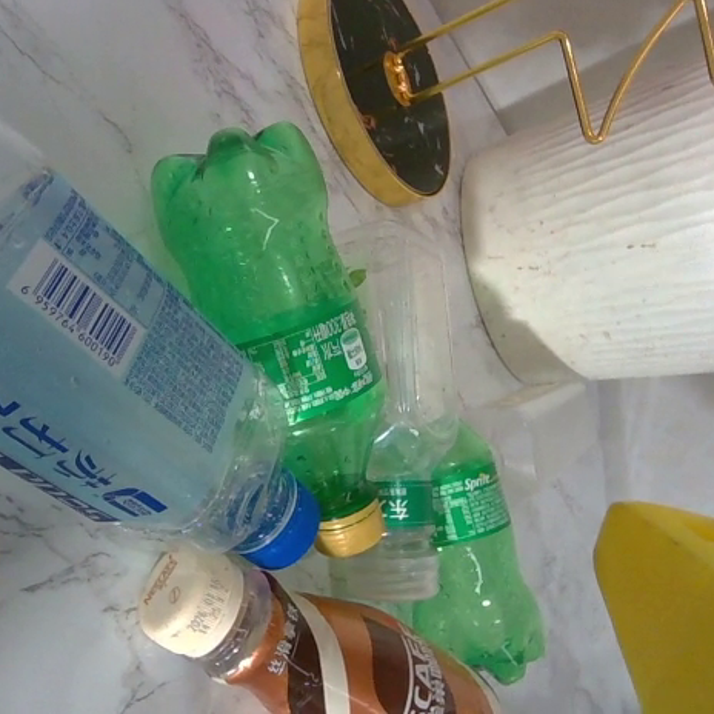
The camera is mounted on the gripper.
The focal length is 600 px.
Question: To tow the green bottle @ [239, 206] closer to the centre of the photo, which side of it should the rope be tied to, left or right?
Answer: right

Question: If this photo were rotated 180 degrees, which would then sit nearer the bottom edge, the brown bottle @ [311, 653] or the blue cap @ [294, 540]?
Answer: the blue cap

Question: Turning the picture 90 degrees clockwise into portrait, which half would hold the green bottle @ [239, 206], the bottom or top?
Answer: top

